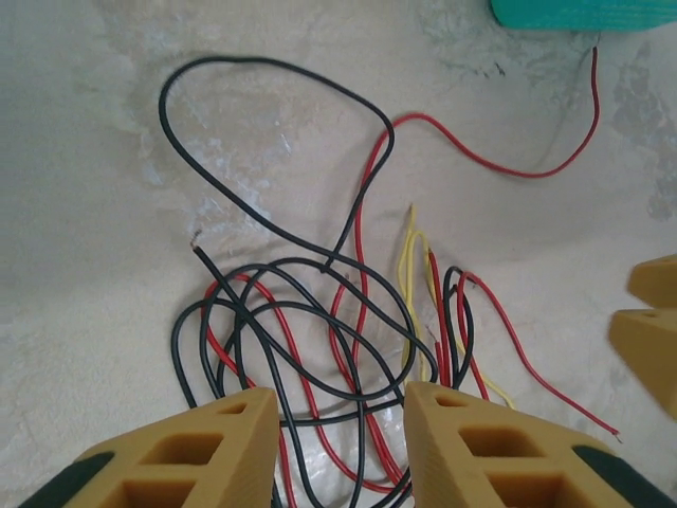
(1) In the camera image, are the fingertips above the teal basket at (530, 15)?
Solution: No.
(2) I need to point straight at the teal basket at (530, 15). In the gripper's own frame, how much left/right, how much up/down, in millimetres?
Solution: Go 133 mm right and 95 mm up.
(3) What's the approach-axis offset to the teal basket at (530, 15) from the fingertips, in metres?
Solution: Looks like 0.257 m.
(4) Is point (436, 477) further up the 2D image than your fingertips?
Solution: No.
